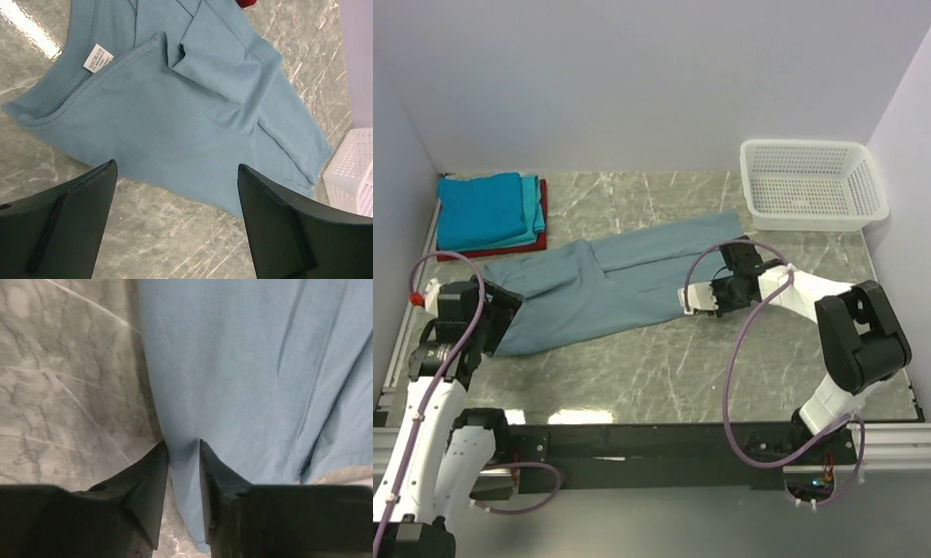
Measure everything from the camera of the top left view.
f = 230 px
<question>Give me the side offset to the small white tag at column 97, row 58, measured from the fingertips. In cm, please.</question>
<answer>8.0 left</answer>
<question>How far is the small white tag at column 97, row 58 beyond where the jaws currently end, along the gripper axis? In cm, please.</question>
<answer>11.5</answer>
